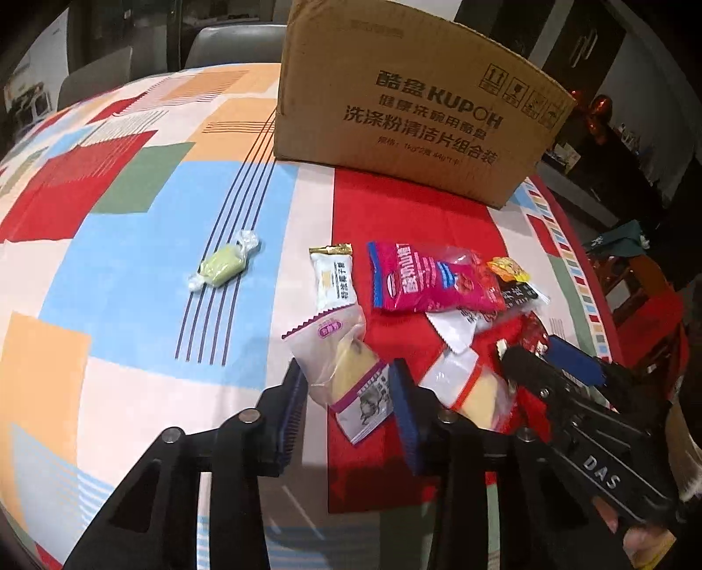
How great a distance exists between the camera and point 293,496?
9.6cm

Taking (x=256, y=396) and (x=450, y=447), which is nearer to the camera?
(x=450, y=447)

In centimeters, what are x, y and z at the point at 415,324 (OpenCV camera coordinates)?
(3.9, 1.5, 15.4)

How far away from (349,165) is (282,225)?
8.9cm

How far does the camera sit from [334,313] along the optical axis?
0.123 m

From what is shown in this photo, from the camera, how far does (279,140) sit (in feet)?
0.610

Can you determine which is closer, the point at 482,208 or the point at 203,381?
the point at 203,381

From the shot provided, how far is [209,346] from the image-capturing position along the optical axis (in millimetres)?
123

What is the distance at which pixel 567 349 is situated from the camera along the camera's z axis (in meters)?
0.140

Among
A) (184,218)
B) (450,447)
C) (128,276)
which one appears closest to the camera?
(450,447)

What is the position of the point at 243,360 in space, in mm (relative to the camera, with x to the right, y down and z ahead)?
(-51, 31, 123)

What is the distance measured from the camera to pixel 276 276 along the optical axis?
150 millimetres

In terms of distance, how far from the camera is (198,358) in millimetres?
118

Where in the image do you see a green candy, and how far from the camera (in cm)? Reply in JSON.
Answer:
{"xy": [221, 265], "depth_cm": 13.6}

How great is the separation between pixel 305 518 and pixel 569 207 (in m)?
3.173

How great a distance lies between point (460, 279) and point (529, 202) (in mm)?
260

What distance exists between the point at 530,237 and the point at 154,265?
1.099ft

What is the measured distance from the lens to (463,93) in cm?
14.0
